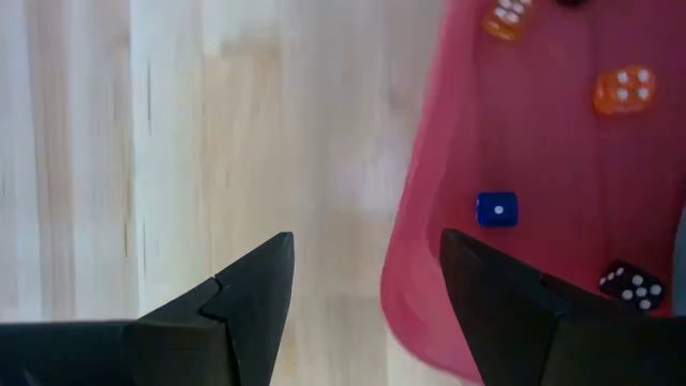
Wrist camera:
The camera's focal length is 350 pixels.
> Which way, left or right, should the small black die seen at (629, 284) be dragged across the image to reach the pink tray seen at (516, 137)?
Left
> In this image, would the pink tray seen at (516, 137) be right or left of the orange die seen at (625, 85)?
Left
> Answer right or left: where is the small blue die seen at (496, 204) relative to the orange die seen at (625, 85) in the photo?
Left
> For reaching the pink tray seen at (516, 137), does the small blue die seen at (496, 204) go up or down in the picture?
Up
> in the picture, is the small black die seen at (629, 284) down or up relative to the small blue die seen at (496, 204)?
Down
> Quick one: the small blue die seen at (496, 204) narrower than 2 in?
Yes
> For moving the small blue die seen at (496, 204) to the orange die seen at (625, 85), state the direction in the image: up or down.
Up
